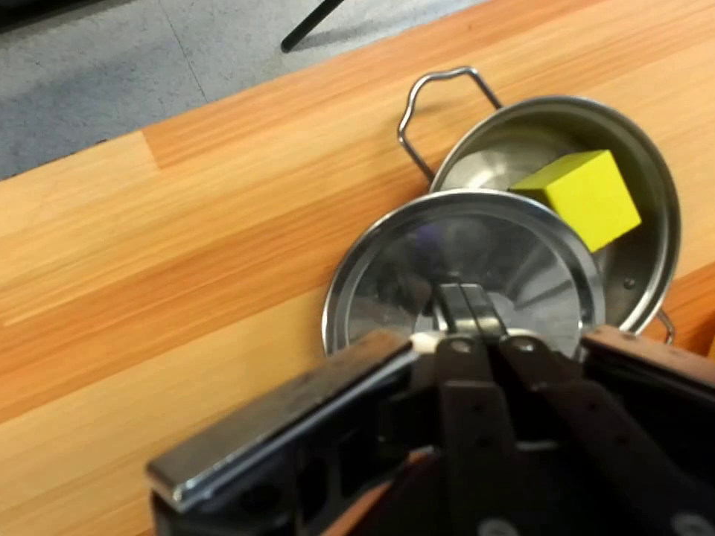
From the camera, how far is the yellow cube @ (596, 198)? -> The yellow cube @ (596, 198) appears at a camera distance of 7.4 in.
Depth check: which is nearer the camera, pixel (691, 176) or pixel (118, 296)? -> Of pixel (691, 176) and pixel (118, 296), the lower depth value goes to pixel (118, 296).
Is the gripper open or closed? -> Closed on a handle
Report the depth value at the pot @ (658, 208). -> The distance from the camera to the pot @ (658, 208) is 7.9 in.
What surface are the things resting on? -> A wooden tabletop
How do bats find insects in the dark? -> Many bats use echolocation, making high-pitched calls and listening for the echoes.
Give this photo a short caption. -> Gripper holding a lid by a metal pot
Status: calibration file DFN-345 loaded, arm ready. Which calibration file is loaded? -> DFN-345
